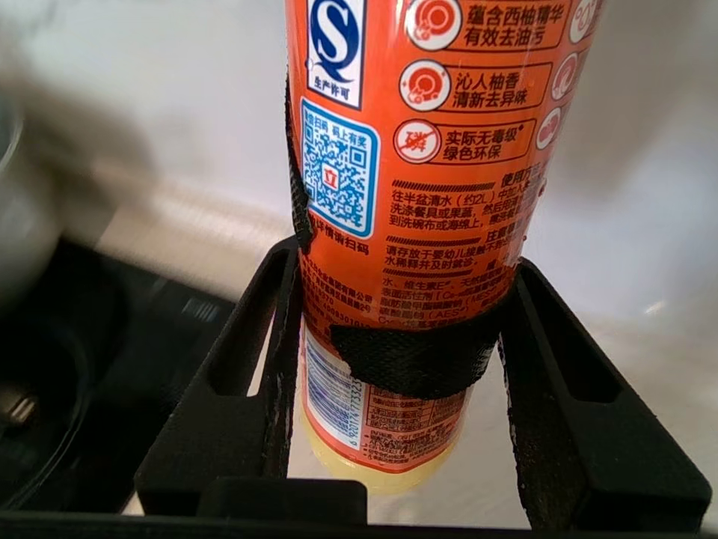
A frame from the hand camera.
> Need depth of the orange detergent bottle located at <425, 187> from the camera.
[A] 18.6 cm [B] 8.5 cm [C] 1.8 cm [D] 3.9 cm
B
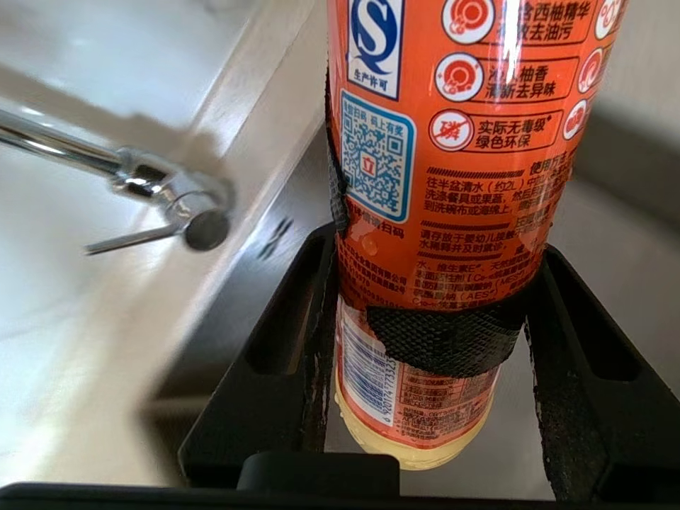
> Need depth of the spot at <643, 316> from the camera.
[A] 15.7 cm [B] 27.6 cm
B
